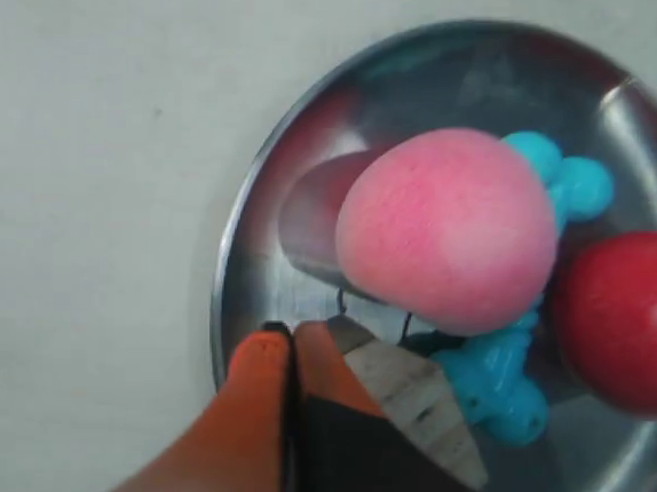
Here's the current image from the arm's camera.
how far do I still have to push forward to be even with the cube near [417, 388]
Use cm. Roughly 6.1 centimeters ahead of the tips.
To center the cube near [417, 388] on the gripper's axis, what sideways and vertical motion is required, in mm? Go 43 millimeters right and 53 millimeters down.
